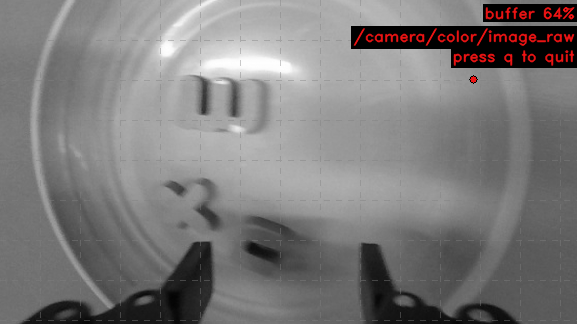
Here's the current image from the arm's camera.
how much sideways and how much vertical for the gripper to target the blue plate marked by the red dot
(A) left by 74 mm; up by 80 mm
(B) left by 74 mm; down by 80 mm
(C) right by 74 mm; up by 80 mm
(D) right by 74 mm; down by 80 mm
C
